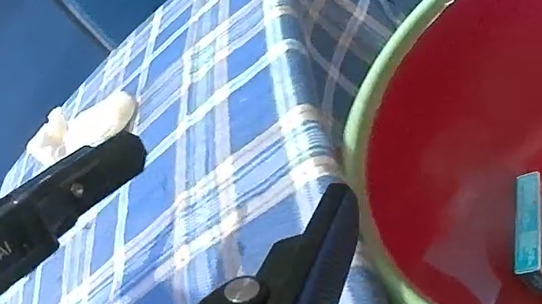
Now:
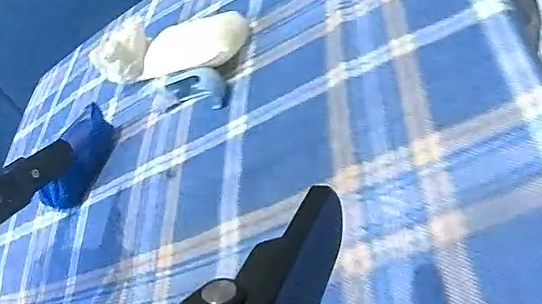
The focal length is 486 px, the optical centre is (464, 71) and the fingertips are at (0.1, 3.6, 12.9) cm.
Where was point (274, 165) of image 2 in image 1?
[144, 204]
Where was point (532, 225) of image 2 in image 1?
[277, 213]
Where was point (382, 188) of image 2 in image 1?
[198, 204]
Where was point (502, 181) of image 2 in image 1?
[264, 183]
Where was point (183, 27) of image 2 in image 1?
[89, 111]
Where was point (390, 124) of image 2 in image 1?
[207, 156]
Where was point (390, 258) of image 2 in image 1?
[198, 252]
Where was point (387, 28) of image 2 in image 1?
[215, 82]
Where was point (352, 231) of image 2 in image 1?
[179, 238]
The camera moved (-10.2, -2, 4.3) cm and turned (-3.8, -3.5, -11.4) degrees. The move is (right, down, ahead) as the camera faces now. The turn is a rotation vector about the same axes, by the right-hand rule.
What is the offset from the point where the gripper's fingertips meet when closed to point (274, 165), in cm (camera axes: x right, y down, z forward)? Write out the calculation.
In image 1: (144, 204)
Lens distortion: too large to triangulate
Estimated depth: about 21.8 cm
Right of the camera: about -9.1 cm
Down from the camera: about 4.6 cm
Offset = (right, down, depth) - fingertips = (-9.1, 4.6, 21.8) - (0.1, 3.6, 12.9) = (-9.2, 1.0, 8.9) cm
Between the fingers? no
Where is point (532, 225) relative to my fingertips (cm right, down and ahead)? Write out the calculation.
In image 1: (277, 213)
Lens distortion: too large to triangulate
Estimated depth: about 15.9 cm
Right of the camera: about 2.4 cm
Down from the camera: about 5.3 cm
Offset = (right, down, depth) - fingertips = (2.4, 5.3, 15.9) - (0.1, 3.6, 12.9) = (2.3, 1.7, 3.0) cm
Between the fingers? no
